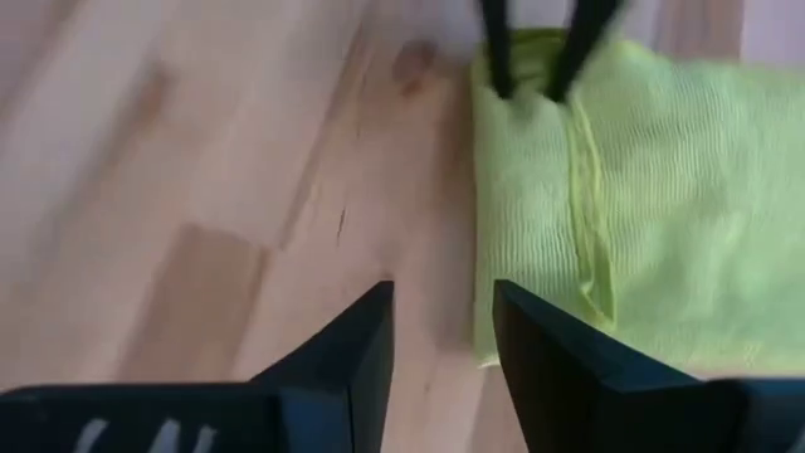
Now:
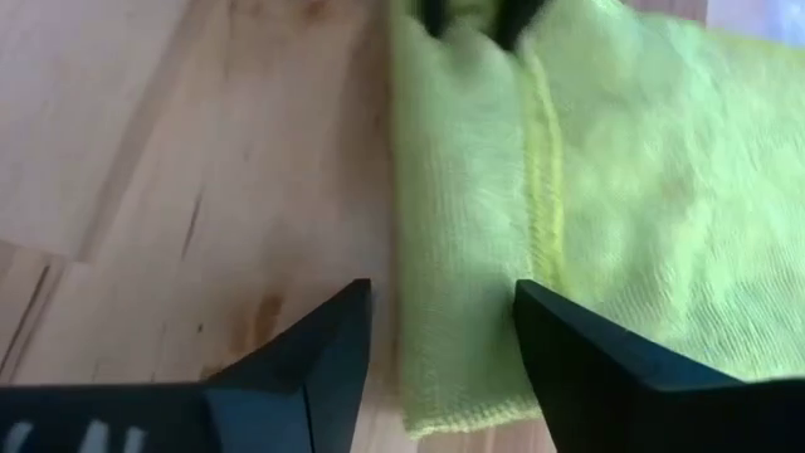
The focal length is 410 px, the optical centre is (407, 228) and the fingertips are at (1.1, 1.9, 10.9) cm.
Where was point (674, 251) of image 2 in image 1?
[706, 251]
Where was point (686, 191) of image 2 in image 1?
[719, 204]
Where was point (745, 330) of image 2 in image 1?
[771, 316]
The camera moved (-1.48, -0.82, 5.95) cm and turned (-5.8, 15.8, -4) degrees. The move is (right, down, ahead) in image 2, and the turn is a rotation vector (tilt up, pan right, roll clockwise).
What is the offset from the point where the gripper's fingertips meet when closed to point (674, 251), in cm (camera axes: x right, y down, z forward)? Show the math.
Match in image 1: (706, 251)
Lens distortion: small
Without the rotation = (706, 251) rotated by (5.8, -15.8, 4) degrees = (558, 223)
Disparity in x = 558 - 674 = -116 px
Pixels from centre = 558 - 407 = 151 px
Depth = (focal length · move right - pixels from centre · move ahead) / disparity = (410 · (-1.48) - 151 · 5.95) / (-116) = (-606.8 - 898.45) / (-116) = -1505.25 / (-116) = 13.0 cm
Right of the camera = (x - centre x) · depth / focal length = (674 - 407) · 13.0 / 410 = 8.5 cm
Down from the camera = (y - centre y) · depth / focal length = (251 - 228) · 13.0 / 410 = 0.7 cm
From the fingertips = (right, down, depth) - fingertips = (8.5, 0.7, 13.0) - (1.1, 1.9, 10.9) = (7.4, -1.2, 2.1) cm
Is that point where the fingertips would close? no
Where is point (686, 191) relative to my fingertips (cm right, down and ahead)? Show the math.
Match in image 1: (719, 204)
Lens distortion: small
Without the rotation = (719, 204) rotated by (5.8, -15.8, 4) degrees = (572, 184)
Disparity in x = 572 - 686 = -114 px
Pixels from centre = 572 - 407 = 165 px
Depth = (focal length · move right - pixels from centre · move ahead) / disparity = (410 · (-1.48) - 165 · 5.95) / (-114) = (-606.8 - 981.75) / (-114) = -1588.55 / (-114) = 13.9 cm
Right of the camera = (x - centre x) · depth / focal length = (686 - 407) · 13.9 / 410 = 9.5 cm
Down from the camera = (y - centre y) · depth / focal length = (191 - 228) · 13.9 / 410 = -1.3 cm
From the fingertips = (right, down, depth) - fingertips = (9.5, -1.3, 13.9) - (1.1, 1.9, 10.9) = (8.4, -3.2, 3.0) cm
Is that point where the fingertips would close? no
